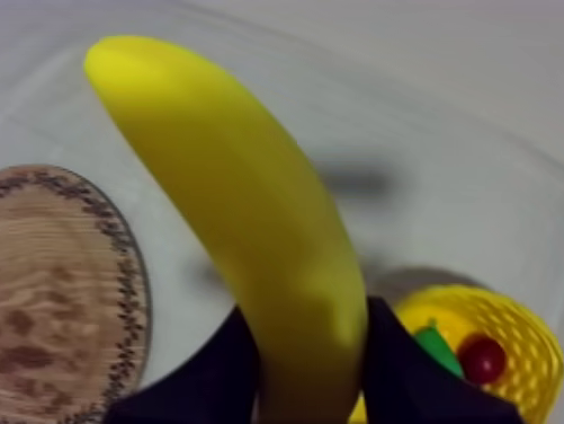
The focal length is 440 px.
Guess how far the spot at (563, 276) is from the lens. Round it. approximately 16 inches
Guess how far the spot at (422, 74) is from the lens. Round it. approximately 16 inches
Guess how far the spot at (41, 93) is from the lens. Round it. approximately 17 inches
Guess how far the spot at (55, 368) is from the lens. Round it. approximately 15 inches
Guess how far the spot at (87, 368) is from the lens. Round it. approximately 15 inches
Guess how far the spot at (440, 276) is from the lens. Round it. approximately 16 inches
